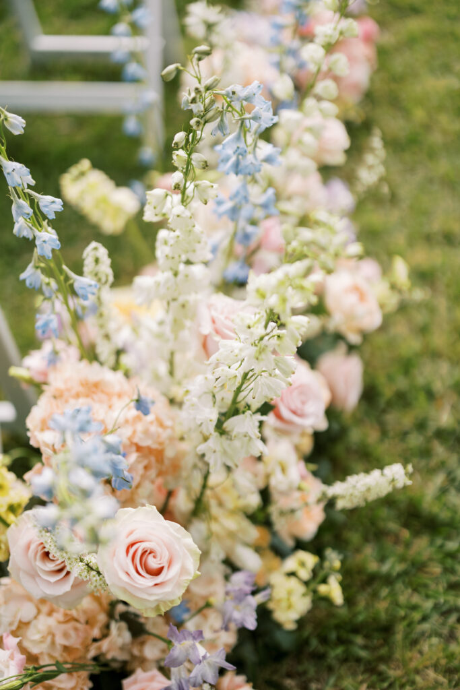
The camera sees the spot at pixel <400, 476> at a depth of 72.2 cm.
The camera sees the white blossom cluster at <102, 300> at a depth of 75.7 cm.
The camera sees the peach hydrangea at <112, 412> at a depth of 69.6 cm.
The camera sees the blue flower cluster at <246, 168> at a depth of 66.1 cm.
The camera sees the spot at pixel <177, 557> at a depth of 60.9 cm.
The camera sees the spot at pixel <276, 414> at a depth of 77.4 cm.
